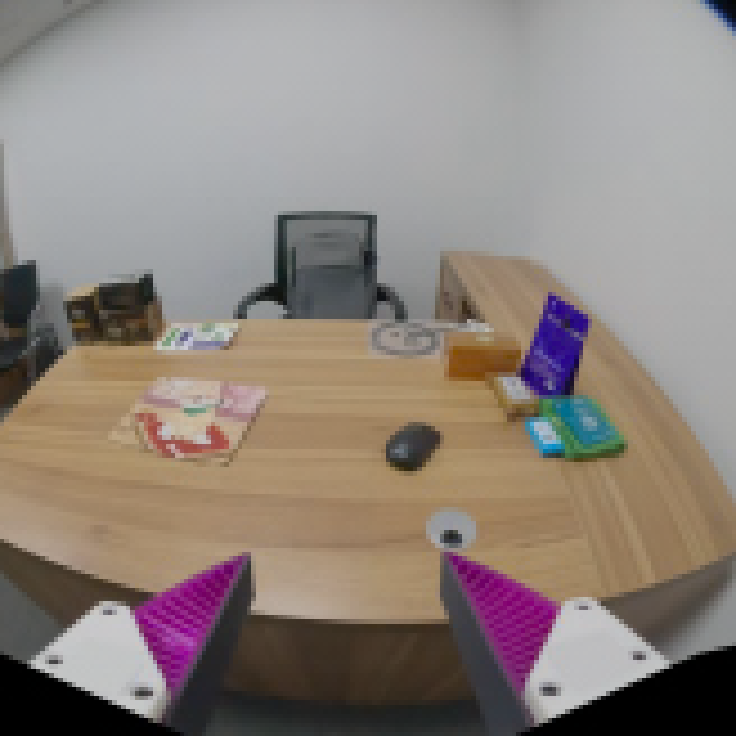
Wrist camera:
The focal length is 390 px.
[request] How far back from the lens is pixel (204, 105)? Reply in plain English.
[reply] It's 153.2 centimetres away.
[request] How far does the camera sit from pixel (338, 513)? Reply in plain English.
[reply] Close to 50.3 centimetres.
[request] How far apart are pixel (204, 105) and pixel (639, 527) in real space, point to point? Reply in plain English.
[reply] Looks like 229.7 centimetres.
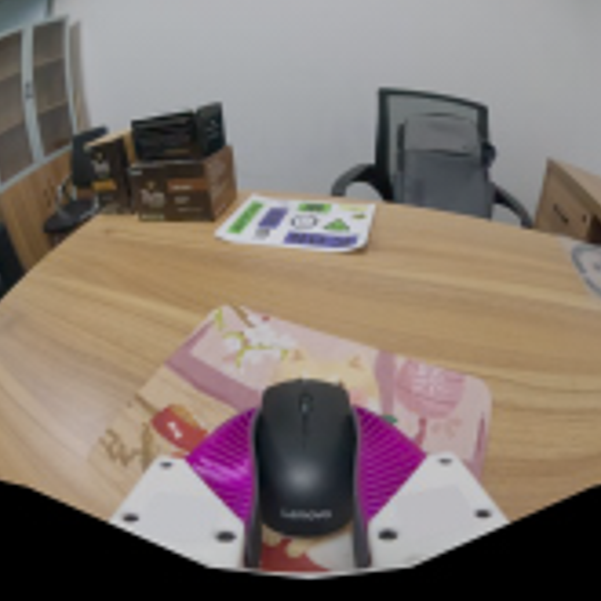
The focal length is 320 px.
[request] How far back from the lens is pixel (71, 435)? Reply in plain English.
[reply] It's 19.8 centimetres away.
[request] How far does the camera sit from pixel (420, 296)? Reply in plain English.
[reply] Close to 31.2 centimetres.
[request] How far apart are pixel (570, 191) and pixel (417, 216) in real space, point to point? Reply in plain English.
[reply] Looks like 80.6 centimetres.
